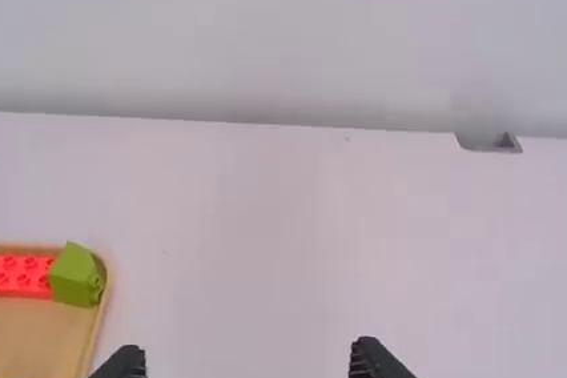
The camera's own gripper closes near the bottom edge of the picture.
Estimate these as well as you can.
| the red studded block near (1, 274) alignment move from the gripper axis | 0.182 metres to the left / 0.158 metres down |
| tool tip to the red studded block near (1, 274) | 0.340 metres |
